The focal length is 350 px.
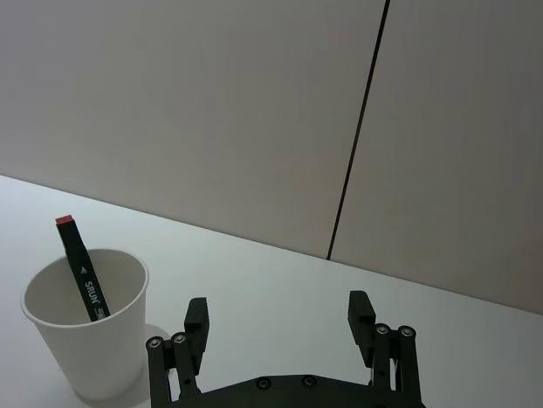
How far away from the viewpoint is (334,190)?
0.450m

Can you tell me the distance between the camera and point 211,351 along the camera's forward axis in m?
0.365

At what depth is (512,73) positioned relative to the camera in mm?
332

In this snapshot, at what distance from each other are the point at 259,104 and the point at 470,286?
368 millimetres

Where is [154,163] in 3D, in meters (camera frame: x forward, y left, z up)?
(0.512, 0.176, 0.060)

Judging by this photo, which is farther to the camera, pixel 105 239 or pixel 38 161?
pixel 38 161

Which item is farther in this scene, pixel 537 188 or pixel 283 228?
pixel 283 228

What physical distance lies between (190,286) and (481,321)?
374mm

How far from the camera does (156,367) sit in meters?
0.139

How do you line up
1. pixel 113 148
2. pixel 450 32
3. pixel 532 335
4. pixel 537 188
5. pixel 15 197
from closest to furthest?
pixel 450 32 < pixel 537 188 < pixel 532 335 < pixel 113 148 < pixel 15 197

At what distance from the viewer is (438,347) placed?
400 millimetres

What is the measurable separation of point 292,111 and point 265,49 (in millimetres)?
76

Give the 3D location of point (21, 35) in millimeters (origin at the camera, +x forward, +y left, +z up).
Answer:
(464, 342, 230)

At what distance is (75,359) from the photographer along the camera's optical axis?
258mm

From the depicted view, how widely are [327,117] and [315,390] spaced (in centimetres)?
34.0

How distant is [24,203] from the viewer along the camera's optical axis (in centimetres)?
54.3

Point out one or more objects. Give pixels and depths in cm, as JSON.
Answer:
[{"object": "white paper cup", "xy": [90, 329], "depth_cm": 24.0}, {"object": "red cap", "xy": [65, 220], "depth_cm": 28.3}]

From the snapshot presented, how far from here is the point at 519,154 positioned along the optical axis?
1.193ft
